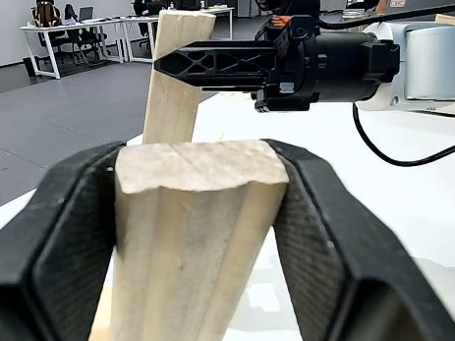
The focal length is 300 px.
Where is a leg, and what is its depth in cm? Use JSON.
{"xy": [197, 206], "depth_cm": 6.9}
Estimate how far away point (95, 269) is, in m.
0.074
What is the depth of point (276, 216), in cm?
8.3
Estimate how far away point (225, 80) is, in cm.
19.6
